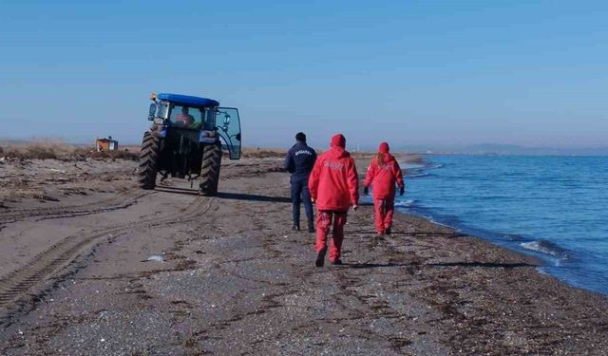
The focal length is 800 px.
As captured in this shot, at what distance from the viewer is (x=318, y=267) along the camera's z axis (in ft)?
33.7

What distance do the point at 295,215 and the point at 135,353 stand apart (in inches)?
335

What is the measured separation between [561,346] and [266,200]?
618 inches

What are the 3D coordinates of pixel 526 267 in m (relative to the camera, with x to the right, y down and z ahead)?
(3.37, 1.35, 12.14)

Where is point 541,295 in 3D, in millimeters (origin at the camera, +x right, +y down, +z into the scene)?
(2803, 1387, 9438)

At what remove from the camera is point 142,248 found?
11656 mm

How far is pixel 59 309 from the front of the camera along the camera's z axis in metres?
7.49

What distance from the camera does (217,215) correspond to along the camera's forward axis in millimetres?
17281

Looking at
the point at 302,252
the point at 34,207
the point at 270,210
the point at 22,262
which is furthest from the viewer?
the point at 270,210

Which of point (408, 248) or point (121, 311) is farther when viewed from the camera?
point (408, 248)

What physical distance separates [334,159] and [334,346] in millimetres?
4078

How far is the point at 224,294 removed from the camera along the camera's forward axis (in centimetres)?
846

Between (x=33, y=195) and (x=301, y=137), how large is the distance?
6149 millimetres

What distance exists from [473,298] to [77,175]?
64.2 feet

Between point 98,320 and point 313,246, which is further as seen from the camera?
point 313,246

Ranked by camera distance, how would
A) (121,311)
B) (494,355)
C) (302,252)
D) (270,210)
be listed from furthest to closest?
(270,210)
(302,252)
(121,311)
(494,355)

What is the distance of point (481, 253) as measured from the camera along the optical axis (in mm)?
13102

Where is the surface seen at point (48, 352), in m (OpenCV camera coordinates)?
(-1.93, 1.32, 6.05)

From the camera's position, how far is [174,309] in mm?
7648

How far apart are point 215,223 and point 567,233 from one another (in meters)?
8.77

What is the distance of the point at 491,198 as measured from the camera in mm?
30375

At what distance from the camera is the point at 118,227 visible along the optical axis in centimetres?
1398

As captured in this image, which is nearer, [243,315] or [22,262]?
[243,315]
